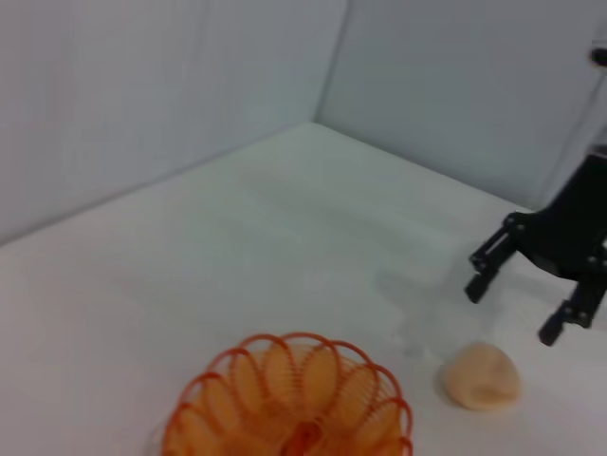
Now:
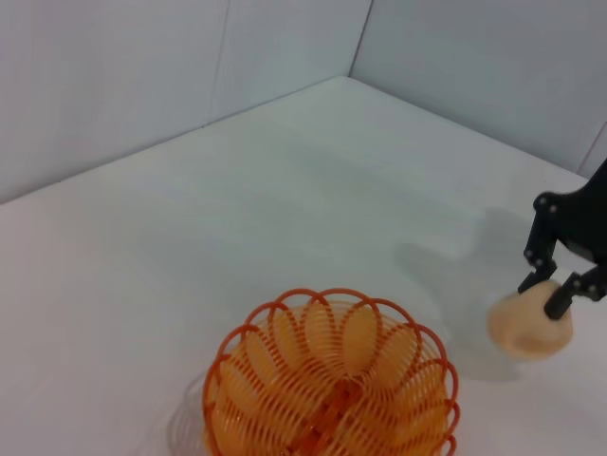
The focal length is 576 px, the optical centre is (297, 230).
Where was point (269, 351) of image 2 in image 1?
[231, 397]
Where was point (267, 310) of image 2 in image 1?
[229, 357]
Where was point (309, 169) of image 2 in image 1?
[276, 213]
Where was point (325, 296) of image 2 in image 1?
[286, 340]
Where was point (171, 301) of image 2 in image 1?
[136, 349]
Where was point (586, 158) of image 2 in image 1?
[543, 195]
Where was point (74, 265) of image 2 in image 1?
[41, 316]
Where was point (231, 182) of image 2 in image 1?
[199, 229]
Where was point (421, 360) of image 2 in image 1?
[378, 399]
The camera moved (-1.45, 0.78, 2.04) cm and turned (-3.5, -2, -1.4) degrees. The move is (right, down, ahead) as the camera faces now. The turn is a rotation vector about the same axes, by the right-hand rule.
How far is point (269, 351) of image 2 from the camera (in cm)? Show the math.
Match in image 1: (231, 397)
Lens distortion: small
Corrected for the turn = (231, 397) rotated by (3.5, 2, 1.4) degrees = (249, 358)
Shift in x = 249 - 269 = -20 px
Pixels from centre = 249 - 297 = -48 px
Depth = (focal length * move right - pixels from centre * move ahead) / shift = (576 * (-1.45) - (-48) * 2.04) / (-20) = (-835.2 - (-97.92)) / (-20) = -737.28 / (-20) = 36.9 cm
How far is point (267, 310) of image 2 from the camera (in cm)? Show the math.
Match in image 1: (229, 357)
Lens distortion: small
Corrected for the turn = (229, 357) rotated by (3.5, 2, 1.4) degrees = (247, 319)
Shift in x = 247 - 267 = -20 px
Pixels from centre = 247 - 297 = -50 px
Depth = (focal length * move right - pixels from centre * move ahead) / shift = (576 * (-1.45) - (-50) * 2.04) / (-20) = (-835.2 - (-102)) / (-20) = -733.2 / (-20) = 36.7 cm
